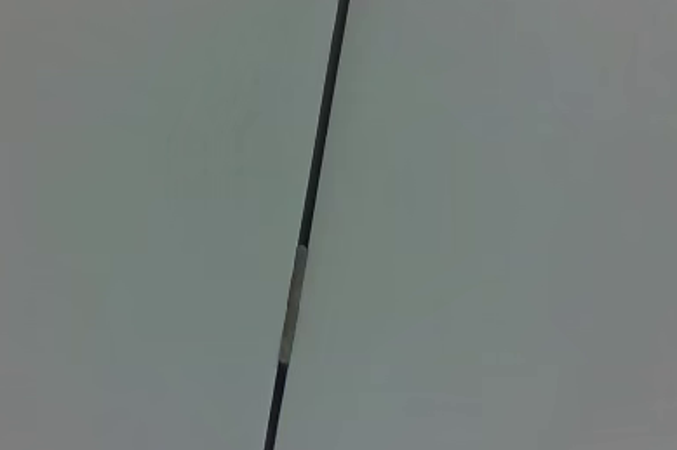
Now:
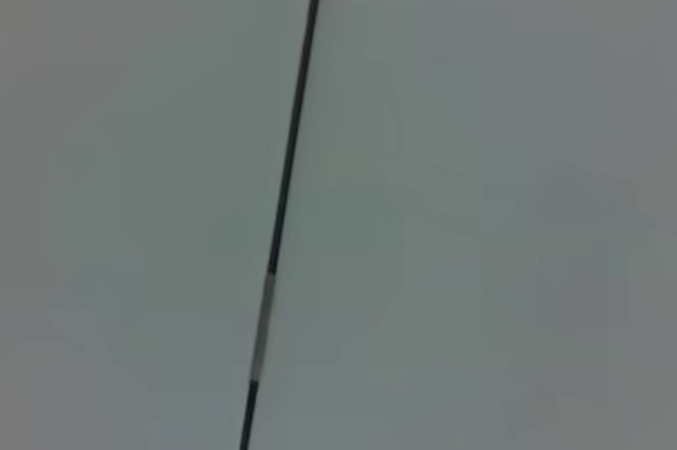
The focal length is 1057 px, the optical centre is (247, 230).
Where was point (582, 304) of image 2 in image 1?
[645, 285]
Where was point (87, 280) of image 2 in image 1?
[103, 254]
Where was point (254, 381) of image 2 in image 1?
[283, 363]
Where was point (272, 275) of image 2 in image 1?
[303, 247]
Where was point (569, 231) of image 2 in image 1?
[633, 205]
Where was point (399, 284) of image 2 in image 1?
[442, 261]
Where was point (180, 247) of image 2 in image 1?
[203, 219]
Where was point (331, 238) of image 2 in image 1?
[368, 211]
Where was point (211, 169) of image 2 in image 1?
[237, 134]
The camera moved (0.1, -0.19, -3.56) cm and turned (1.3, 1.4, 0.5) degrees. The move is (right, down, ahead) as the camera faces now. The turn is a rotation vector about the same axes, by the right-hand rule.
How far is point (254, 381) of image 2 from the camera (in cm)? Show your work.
In image 1: (283, 363)
Lens distortion: small
Corrected for the turn = (283, 363) rotated by (-1.3, -1.4, -0.5) degrees = (258, 387)
Shift in y = 387 - 381 = 6 px, too small to triangulate
Depth by eye ≈ 43.5 cm
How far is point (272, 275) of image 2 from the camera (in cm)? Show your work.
In image 1: (303, 247)
Lens distortion: small
Corrected for the turn = (303, 247) rotated by (-1.3, -1.4, -0.5) degrees = (277, 271)
Shift in x = 277 - 272 = 5 px, too small to triangulate
Depth by eye ≈ 42.9 cm
